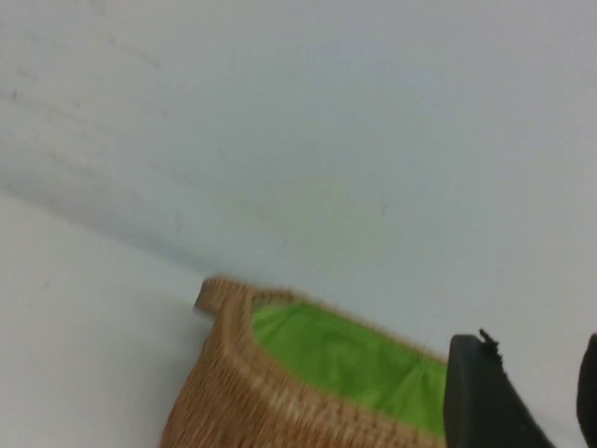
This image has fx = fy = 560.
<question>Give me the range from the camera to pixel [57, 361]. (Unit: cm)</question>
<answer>about 43.4 centimeters</answer>
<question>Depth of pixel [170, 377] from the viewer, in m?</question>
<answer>about 0.476 meters</answer>
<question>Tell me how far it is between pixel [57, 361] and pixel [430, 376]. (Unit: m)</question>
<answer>about 0.306 meters</answer>
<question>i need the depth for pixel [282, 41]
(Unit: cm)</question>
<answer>about 58.8 centimeters</answer>
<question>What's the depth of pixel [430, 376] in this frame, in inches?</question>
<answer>about 19.4 inches</answer>
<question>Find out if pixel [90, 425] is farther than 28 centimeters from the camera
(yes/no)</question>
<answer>yes</answer>
